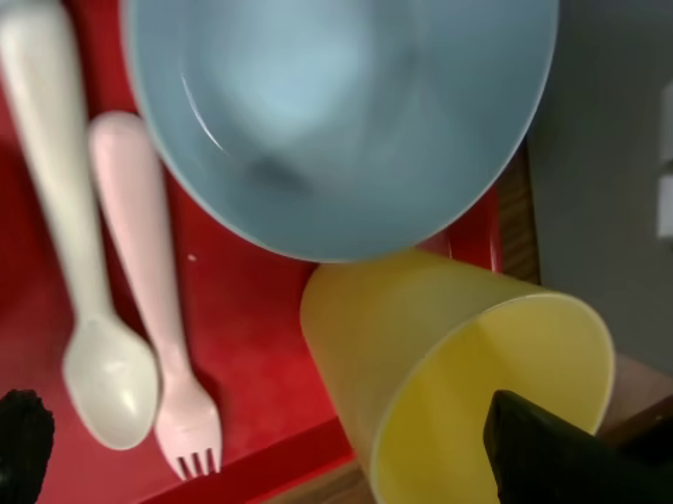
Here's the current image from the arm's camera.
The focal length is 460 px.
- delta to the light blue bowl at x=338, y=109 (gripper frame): 1.0 in right, 1.8 in up, 4.0 in forward
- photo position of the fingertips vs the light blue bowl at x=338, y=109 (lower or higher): lower
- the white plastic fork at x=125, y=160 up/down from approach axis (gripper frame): 1.3 in up
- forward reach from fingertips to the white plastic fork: 3.0 in
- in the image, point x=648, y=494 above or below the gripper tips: below
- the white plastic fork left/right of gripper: left
